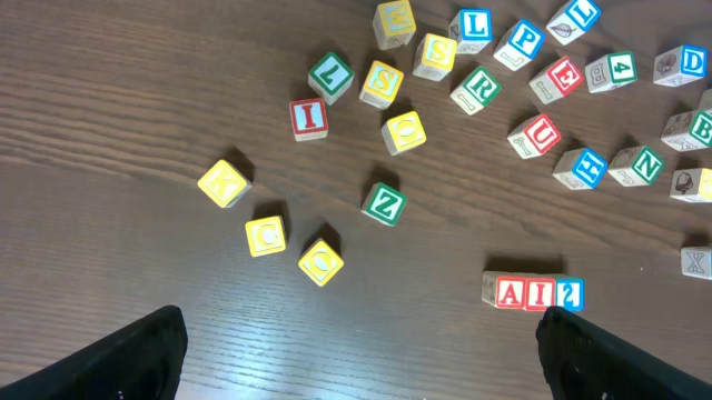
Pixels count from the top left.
Question: Would a gripper entering from the left border of the photo reach the block at (224,183) sooner than one entering from the right border?
Answer: Yes

Question: To drag the block at (224,183) toward the middle of the image, which side of it do you hold, right or left?
Answer: Right

Question: Trimming the image upward from its lower edge, which of the block at (224,183) or the yellow wooden cube at (319,262) is the first to be trimmed off?
Answer: The yellow wooden cube

